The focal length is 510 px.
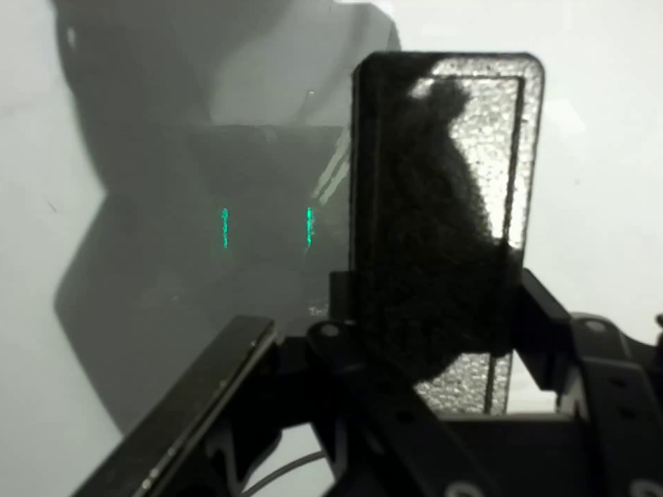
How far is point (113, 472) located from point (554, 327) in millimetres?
105

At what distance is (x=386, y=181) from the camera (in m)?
0.15

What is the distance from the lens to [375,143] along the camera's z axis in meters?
0.15

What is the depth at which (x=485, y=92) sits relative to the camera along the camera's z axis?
0.15m

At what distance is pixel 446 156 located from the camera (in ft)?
0.50

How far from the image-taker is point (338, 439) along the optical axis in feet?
0.36

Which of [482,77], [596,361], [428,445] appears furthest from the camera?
[482,77]

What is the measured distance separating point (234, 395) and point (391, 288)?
0.07 metres

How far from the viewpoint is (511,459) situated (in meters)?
0.09

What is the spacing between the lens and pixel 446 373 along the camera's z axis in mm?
164

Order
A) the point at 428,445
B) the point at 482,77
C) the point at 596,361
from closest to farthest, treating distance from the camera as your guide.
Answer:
the point at 428,445, the point at 596,361, the point at 482,77

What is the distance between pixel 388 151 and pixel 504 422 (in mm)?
85

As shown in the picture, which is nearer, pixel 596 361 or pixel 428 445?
pixel 428 445

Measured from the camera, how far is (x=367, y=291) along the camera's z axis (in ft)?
0.51

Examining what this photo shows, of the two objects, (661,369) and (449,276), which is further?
(449,276)

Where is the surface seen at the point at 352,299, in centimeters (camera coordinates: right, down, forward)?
(0.6, 1.4, 14.6)

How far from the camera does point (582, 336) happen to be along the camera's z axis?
0.392 ft

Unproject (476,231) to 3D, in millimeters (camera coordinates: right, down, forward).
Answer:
(44, -5, 154)

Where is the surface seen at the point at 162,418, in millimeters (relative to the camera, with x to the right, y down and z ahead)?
(-30, 30, 92)

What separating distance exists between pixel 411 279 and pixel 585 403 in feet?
0.24

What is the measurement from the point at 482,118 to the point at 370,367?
0.280 feet

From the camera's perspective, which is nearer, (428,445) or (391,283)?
(428,445)
